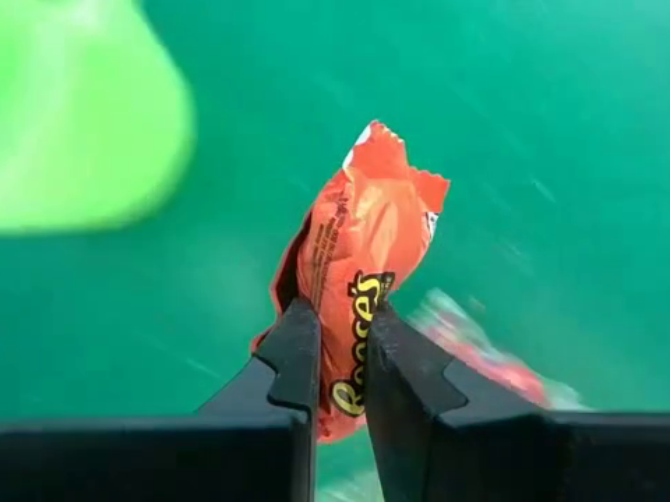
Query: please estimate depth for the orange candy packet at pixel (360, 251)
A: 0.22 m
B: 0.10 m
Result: B
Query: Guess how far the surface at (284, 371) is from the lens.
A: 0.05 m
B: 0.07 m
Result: B
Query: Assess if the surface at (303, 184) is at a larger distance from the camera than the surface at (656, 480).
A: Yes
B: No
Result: A
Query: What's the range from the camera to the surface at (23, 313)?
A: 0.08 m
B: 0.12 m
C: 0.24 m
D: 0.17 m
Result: C
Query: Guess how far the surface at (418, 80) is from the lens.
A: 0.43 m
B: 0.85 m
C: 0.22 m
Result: C
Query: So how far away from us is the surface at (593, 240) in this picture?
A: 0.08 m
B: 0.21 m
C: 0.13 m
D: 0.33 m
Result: B
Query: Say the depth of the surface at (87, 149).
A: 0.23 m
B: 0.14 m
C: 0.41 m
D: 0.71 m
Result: A
